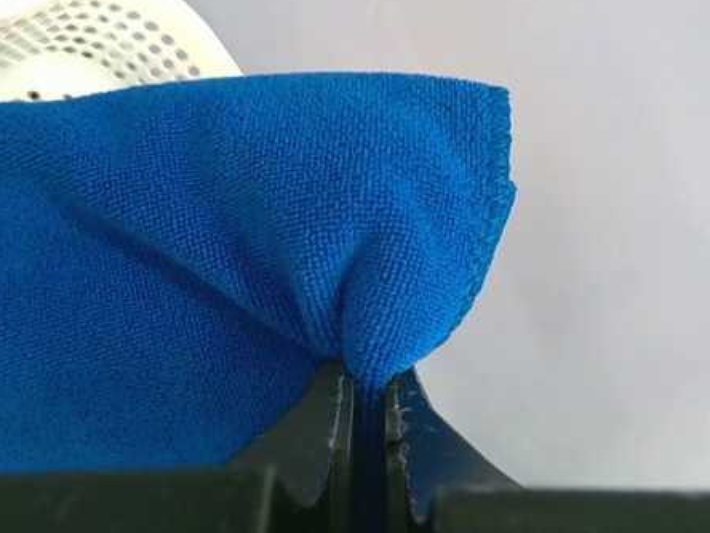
For this image, determine the depth of the spot at pixel (381, 439). Use a full sentence. The distance between the lens and the spot at pixel (381, 439) is 4.4 inches.
For this image, determine the depth of the spot at pixel (63, 18). Use a full sentence. The distance between the lens and the spot at pixel (63, 18) is 13.4 inches.
For this image, determine the depth of the spot at pixel (74, 199). Use a full sentence. The distance between the lens and the spot at pixel (74, 199) is 5.7 inches.
For this image, determine the depth of the spot at pixel (523, 250). Use a full sentence. The distance between the lens and the spot at pixel (523, 250) is 17.5 inches.
